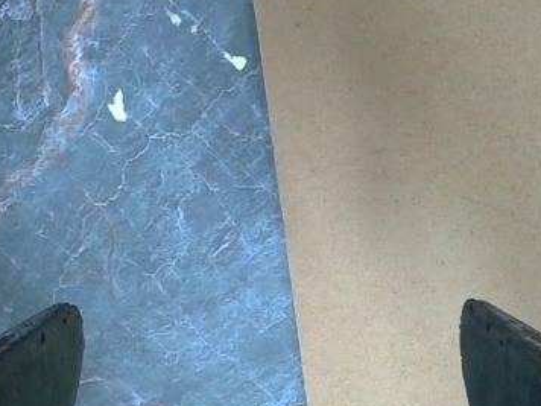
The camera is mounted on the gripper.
Distance of point (x=210, y=362) from the lens?
(A) 12.6 cm
(B) 25.8 cm
(C) 18.1 cm
(D) 36.8 cm
B
Distance of point (x=122, y=244) from the lens?
(A) 5.2 cm
(B) 25.1 cm
(C) 55.2 cm
(D) 11.4 cm
B
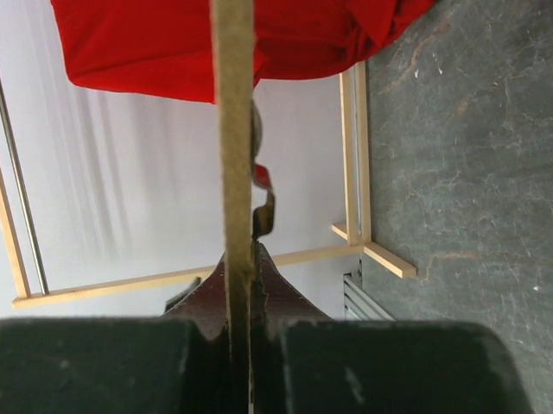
Distance of point (x=114, y=97) from the lens?
(A) 63.9 cm
(B) 113.5 cm
A
Distance of point (x=469, y=276) from the lens?
(A) 22.7 cm
(B) 45.1 cm
B
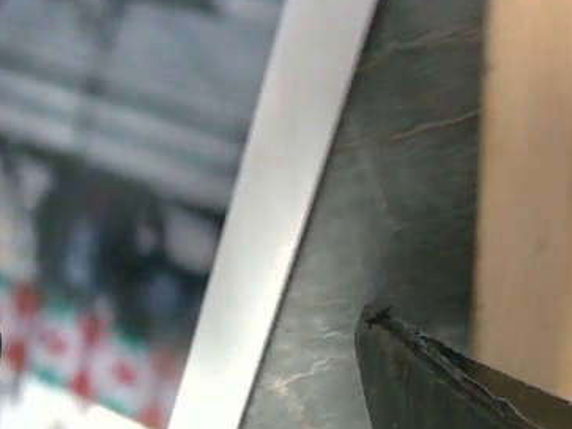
Distance of point (x=37, y=404) from the lens?
(A) 18.3 cm
(B) 9.8 cm
A
Distance of point (x=145, y=70) from the lens?
(A) 9.6 cm
(B) 3.7 cm
(C) 6.0 cm
(D) 15.4 cm
D
